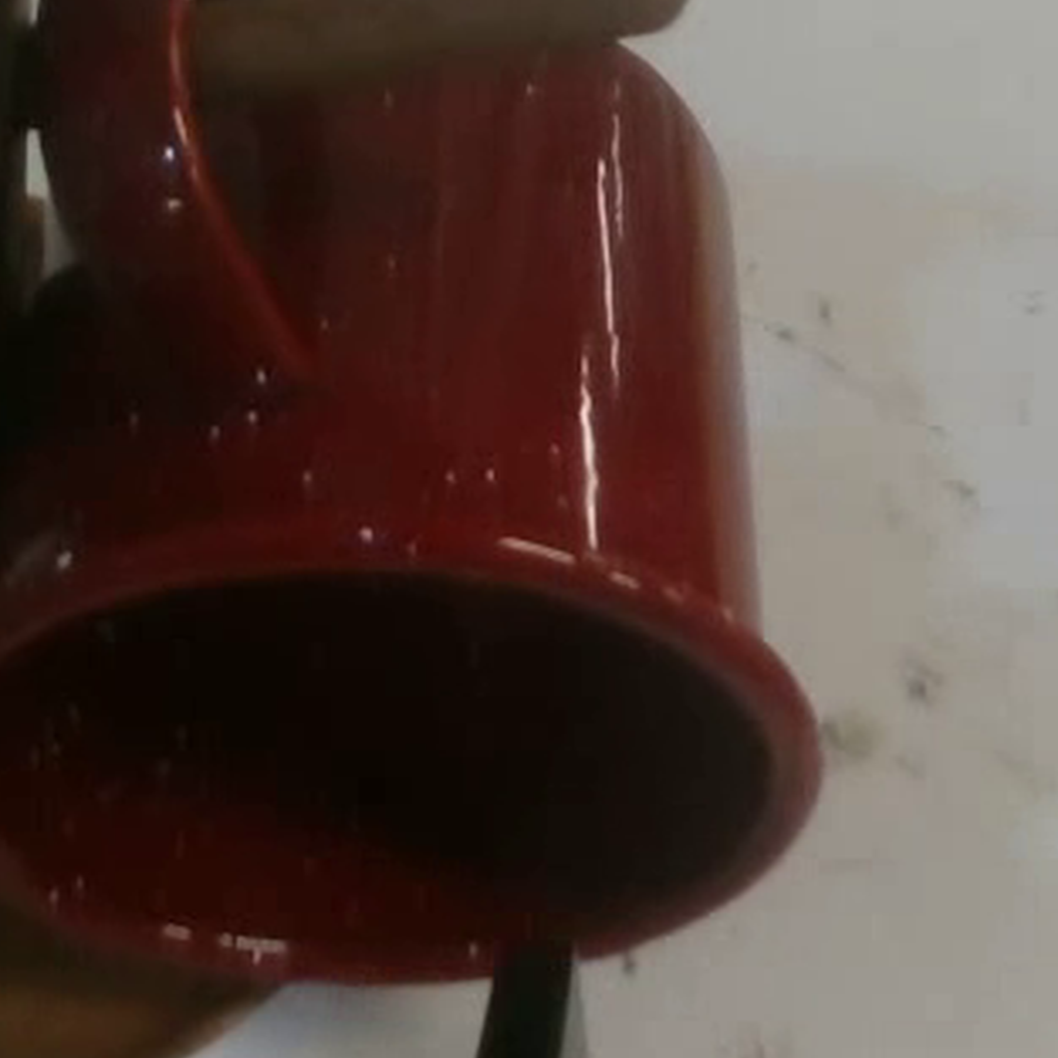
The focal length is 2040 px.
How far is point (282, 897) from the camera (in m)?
0.26
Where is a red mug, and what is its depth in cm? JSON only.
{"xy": [359, 667], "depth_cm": 27.5}
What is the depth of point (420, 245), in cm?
20.9
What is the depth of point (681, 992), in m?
0.31
